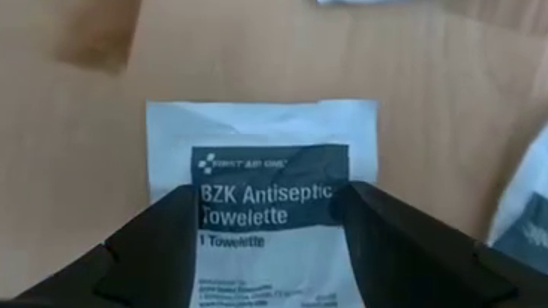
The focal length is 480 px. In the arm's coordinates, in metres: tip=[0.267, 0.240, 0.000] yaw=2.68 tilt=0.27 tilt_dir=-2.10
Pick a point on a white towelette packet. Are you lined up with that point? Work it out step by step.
White towelette packet: at (262, 217)
Spot straight below the gripper: (268, 201)
Error right in the picture ≈ -0.002 m
Error up in the picture ≈ -0.003 m
Picture right, in the arm's axes = (cos(yaw), sin(yaw)) = (cos(2.68), sin(2.68)) = (-0.895, 0.445)
Picture up, in the arm's axes = (-sin(yaw), cos(yaw)) = (-0.445, -0.895)
Move = error right * picture right + error up * picture up = -0.002 * (-0.895, 0.445) + (-0.003) * (-0.445, -0.895) = (0.003, 0.002) m
New position = tip + move = (0.267, 0.240) + (0.003, 0.002) = (0.270, 0.242) m
Length of the move = sqrt(0.003^2 + 0.002^2) = 0.004 m
Lined up (within 0.02 m)? 0.004 < 0.02, so yes
